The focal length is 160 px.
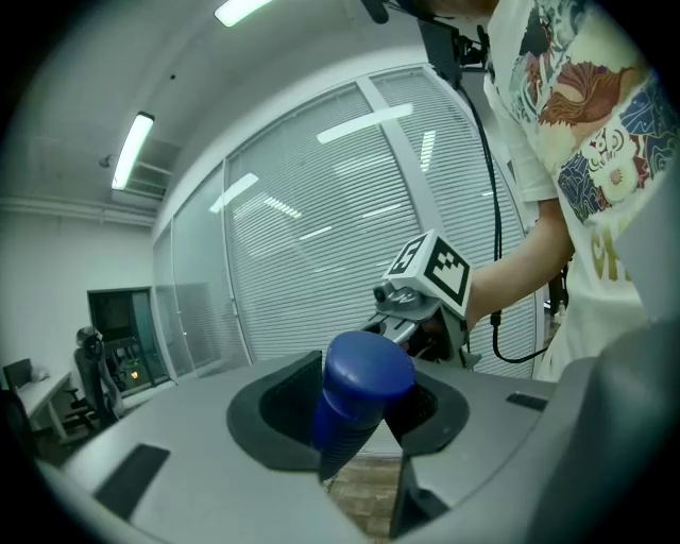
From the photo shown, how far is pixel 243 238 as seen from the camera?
1.102 meters

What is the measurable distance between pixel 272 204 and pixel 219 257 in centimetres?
69.2

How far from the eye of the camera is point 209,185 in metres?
1.282

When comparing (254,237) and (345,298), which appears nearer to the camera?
(345,298)

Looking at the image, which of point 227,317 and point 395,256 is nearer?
point 395,256

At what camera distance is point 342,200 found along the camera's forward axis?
2.843ft

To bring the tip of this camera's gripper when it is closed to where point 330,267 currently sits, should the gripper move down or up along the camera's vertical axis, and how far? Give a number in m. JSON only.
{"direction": "up", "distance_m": 0.083}

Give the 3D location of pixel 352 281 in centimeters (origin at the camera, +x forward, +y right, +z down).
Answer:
(85.6, 4.4, 4.6)

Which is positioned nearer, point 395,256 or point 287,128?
point 395,256

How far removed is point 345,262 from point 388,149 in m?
0.716

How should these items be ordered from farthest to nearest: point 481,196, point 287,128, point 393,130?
point 287,128, point 393,130, point 481,196

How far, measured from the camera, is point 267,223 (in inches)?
40.51

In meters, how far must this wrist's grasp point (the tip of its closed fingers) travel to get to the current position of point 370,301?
0.737

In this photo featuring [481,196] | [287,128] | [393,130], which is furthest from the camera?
[287,128]

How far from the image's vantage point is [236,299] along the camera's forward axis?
111.3 centimetres

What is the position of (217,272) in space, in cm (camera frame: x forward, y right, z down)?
(119.3, -110.9, 0.1)

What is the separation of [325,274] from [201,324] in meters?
1.555

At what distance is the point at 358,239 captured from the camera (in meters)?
0.843

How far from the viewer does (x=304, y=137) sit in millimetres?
946

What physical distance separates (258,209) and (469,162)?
4.512 feet

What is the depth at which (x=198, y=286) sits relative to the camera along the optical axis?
1.314 meters

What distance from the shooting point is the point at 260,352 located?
1072 mm

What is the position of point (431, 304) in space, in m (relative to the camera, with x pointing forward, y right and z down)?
(0.144, 0.086, 0.031)

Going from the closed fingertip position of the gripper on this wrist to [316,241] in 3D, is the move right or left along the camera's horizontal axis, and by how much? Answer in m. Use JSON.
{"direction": "left", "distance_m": 0.171}

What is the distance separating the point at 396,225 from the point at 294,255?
0.616m

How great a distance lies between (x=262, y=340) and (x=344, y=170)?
127.7 cm

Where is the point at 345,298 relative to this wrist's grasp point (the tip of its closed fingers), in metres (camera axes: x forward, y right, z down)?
(0.757, 0.002, 0.087)
